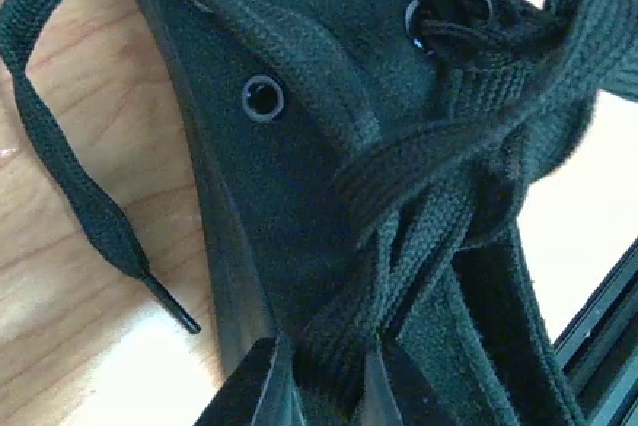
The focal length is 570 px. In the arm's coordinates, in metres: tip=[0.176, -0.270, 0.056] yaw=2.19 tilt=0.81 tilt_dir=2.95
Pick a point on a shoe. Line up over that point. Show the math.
Shoe: pixel (377, 102)
Spot straight below the gripper: (231, 338)
Error right in the picture ≈ 0.003 m
Error up in the picture ≈ 0.044 m
Picture right, in the arm's axes = (cos(yaw), sin(yaw)) = (cos(2.19), sin(2.19)) = (-0.580, 0.814)
Picture up, in the arm's axes = (-sin(yaw), cos(yaw)) = (-0.814, -0.580)
Move = error right × picture right + error up × picture up = 0.003 × (-0.580, 0.814) + 0.044 × (-0.814, -0.580) = (-0.038, -0.023) m
New position = tip + move = (0.176, -0.270) + (-0.038, -0.023) = (0.138, -0.293) m
Distance to move = √((-0.038)² + (-0.023)²) = 0.044 m
Lined up already (within 0.02 m)? 0.044 ≥ 0.02, so no
